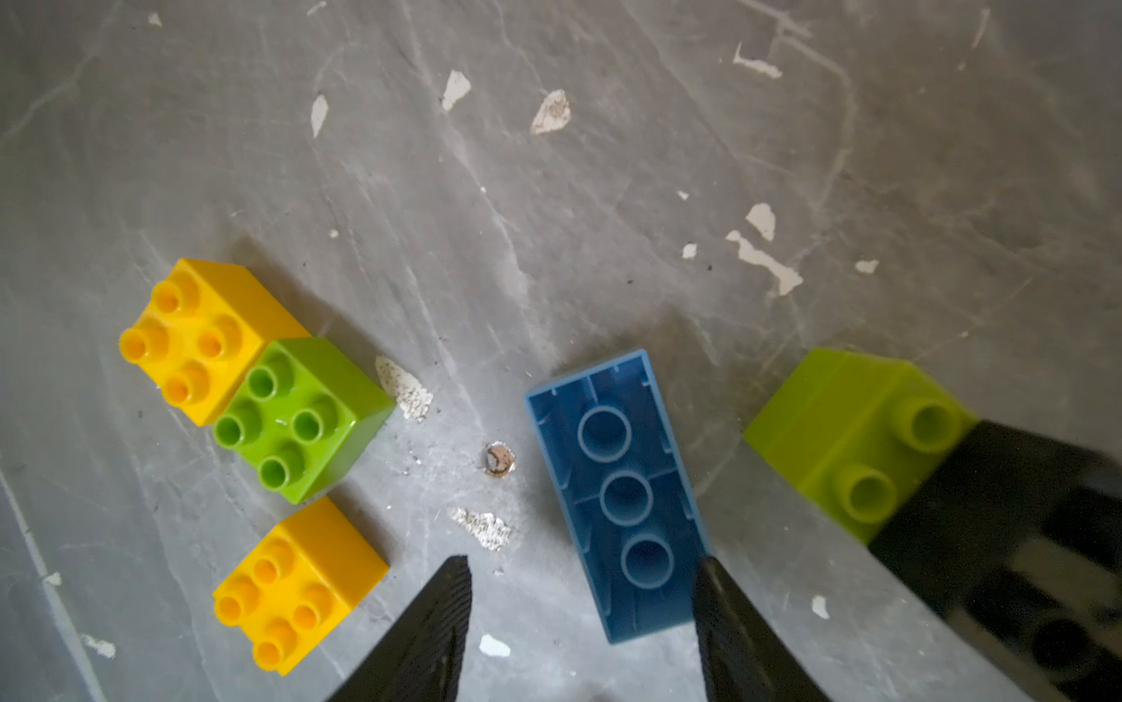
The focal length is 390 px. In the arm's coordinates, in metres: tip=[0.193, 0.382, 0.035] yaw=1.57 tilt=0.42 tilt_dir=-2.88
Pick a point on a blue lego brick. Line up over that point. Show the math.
Blue lego brick: pixel (605, 434)
Going straight down, the gripper lands at: (579, 556)
Error right in the image ≈ 0.006 m
Error up in the image ≈ 0.028 m
Image right, in the arm's axes = (cos(yaw), sin(yaw)) = (cos(1.57), sin(1.57)) = (0.001, 1.000)
Image up, in the arm's axes = (-sin(yaw), cos(yaw)) = (-1.000, 0.001)
Move = error right × image right + error up × image up = 0.006 × (0.001, 1.000) + 0.028 × (-1.000, 0.001) = (-0.028, 0.006) m
Goal = tip + move = (0.193, 0.382) + (-0.028, 0.006) = (0.165, 0.388) m
Distance to move = √((-0.028)² + 0.006²) = 0.029 m
Lined up already (within 0.02 m)? 0.029 ≥ 0.02, so no
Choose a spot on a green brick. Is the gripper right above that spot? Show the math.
Green brick: pixel (305, 413)
Going straight down, the gripper lands at: (579, 556)
Error right in the image ≈ -0.073 m
Error up in the image ≈ 0.034 m
Image right, in the arm's axes = (cos(yaw), sin(yaw)) = (cos(1.57), sin(1.57)) = (0.001, 1.000)
Image up, in the arm's axes = (-sin(yaw), cos(yaw)) = (-1.000, 0.001)
Move = error right × image right + error up × image up = -0.073 × (0.001, 1.000) + 0.034 × (-1.000, 0.001) = (-0.034, -0.073) m
Goal = tip + move = (0.193, 0.382) + (-0.034, -0.073) = (0.159, 0.309) m
Distance to move = √((-0.034)² + (-0.073)²) = 0.081 m
Lined up (within 0.02 m)? 0.081 ≥ 0.02, so no
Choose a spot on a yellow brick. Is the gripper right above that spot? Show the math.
Yellow brick: pixel (212, 317)
Going straight down, the gripper lands at: (579, 556)
Error right in the image ≈ -0.102 m
Error up in the image ≈ 0.058 m
Image right, in the arm's axes = (cos(yaw), sin(yaw)) = (cos(1.57), sin(1.57)) = (0.001, 1.000)
Image up, in the arm's axes = (-sin(yaw), cos(yaw)) = (-1.000, 0.001)
Move = error right × image right + error up × image up = -0.102 × (0.001, 1.000) + 0.058 × (-1.000, 0.001) = (-0.058, -0.102) m
Goal = tip + move = (0.193, 0.382) + (-0.058, -0.102) = (0.135, 0.280) m
Distance to move = √((-0.058)² + (-0.102)²) = 0.117 m
Lined up (within 0.02 m)? 0.117 ≥ 0.02, so no
